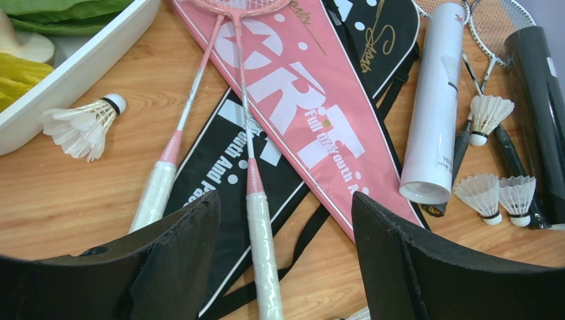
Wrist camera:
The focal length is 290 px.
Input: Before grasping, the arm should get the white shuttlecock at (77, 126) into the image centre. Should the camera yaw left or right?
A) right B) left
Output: B
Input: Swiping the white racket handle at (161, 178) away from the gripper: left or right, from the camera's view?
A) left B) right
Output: A
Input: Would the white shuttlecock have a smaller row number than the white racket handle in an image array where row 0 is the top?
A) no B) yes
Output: B
